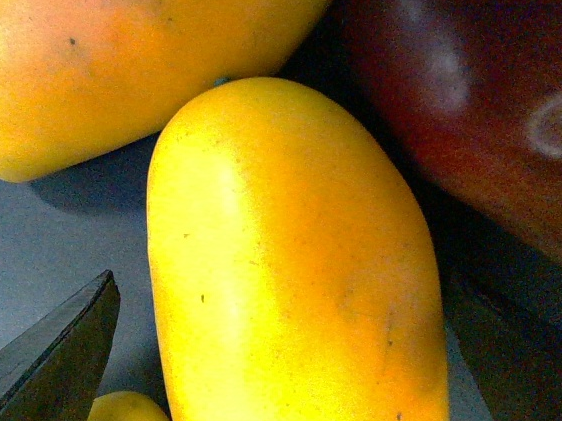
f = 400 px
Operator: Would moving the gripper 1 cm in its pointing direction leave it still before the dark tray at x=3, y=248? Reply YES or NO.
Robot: YES
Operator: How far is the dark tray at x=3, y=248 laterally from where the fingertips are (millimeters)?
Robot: 84 mm left
